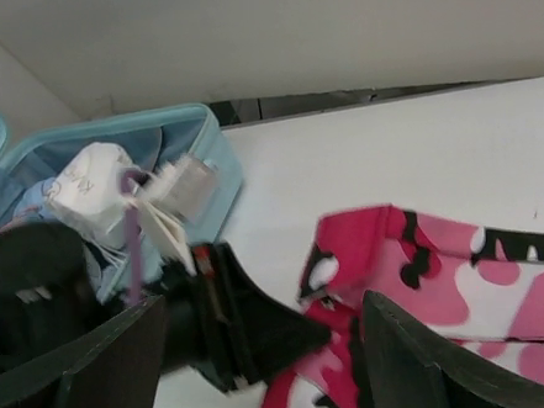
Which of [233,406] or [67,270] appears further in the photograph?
[233,406]

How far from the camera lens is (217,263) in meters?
0.312

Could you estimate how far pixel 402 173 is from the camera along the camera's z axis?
1.875ft

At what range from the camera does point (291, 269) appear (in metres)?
0.540

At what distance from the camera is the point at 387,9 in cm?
63.7

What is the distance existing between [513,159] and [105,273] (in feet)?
1.652

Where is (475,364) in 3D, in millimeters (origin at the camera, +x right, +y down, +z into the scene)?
(38, 30, 87)

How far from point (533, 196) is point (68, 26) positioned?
75.9 centimetres

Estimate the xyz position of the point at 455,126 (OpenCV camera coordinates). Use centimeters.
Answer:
(22.1, -9.3, 58.8)

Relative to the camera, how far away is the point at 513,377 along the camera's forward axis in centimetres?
8.1

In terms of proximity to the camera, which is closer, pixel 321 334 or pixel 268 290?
pixel 321 334

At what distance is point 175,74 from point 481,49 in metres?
0.487

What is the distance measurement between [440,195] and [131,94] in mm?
632

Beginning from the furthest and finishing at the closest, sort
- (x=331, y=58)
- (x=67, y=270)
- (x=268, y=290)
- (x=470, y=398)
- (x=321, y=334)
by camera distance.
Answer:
(x=331, y=58), (x=268, y=290), (x=321, y=334), (x=67, y=270), (x=470, y=398)

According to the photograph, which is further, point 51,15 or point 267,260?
point 51,15

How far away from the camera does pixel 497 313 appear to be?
1.279 feet

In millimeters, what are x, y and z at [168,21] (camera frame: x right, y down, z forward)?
(-159, -279, 771)

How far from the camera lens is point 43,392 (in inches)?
2.95

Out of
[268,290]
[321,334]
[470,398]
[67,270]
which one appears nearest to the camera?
[470,398]

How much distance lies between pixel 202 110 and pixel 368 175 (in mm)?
220

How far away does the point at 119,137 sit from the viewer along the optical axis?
28.65 inches

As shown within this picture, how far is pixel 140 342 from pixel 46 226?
0.506 ft

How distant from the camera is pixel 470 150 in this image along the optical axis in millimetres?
550
